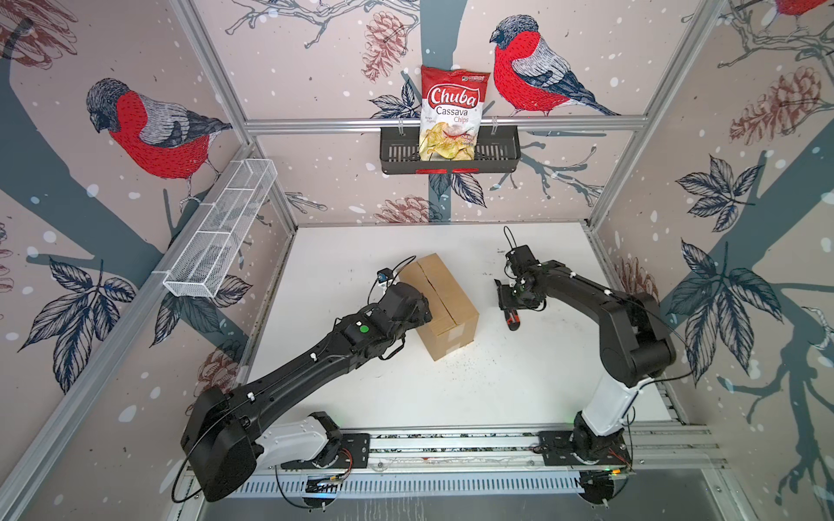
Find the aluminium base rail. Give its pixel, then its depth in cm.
(458, 451), 75.6 cm
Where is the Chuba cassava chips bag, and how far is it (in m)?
(442, 139), 0.890 m
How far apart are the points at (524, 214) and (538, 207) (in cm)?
5.9
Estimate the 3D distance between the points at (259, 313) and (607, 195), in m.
1.283
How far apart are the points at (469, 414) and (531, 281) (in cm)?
39.5
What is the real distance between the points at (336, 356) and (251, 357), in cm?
60.7
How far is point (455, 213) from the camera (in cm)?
125.7
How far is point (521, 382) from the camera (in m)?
0.849
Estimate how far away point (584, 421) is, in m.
0.658
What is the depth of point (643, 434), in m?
0.780
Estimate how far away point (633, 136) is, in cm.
98.7
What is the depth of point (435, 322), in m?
0.794
